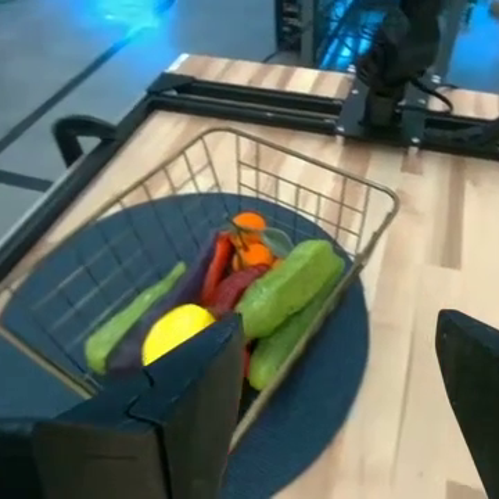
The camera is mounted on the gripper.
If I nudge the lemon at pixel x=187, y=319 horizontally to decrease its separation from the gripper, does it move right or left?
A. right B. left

A. right

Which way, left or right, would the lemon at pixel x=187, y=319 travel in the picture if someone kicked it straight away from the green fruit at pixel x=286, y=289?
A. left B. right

A. left

